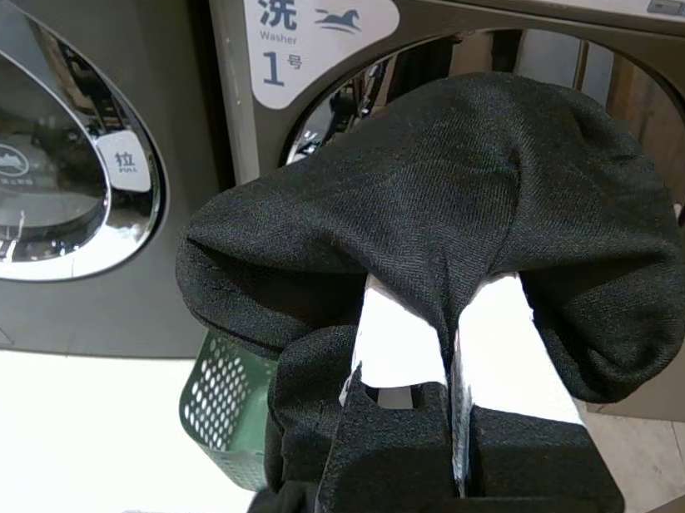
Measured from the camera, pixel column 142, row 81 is 64.2 cm away.
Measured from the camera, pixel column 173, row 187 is 77.9 cm away.
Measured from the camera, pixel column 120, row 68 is 63.0 cm away.
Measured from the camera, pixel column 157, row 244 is 86.7 cm away.
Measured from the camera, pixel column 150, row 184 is 76.8 cm away.
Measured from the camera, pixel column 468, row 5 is 48.9 cm away.
